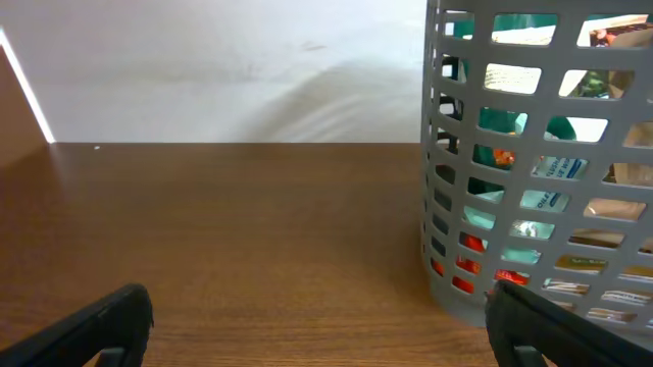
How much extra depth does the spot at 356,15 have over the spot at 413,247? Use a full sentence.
The spot at 356,15 is farther from the camera than the spot at 413,247 by 14.9 centimeters.
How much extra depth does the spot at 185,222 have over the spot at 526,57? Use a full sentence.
The spot at 185,222 is farther from the camera than the spot at 526,57 by 26.3 centimeters.
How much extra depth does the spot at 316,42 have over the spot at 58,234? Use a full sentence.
The spot at 316,42 is farther from the camera than the spot at 58,234 by 14.9 centimeters.
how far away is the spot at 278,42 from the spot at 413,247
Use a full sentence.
The straight-line distance between the spot at 413,247 and the spot at 278,42 is 39.4 centimeters.
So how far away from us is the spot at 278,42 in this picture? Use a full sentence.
Relative to the camera, the spot at 278,42 sits at a depth of 54.6 centimeters.
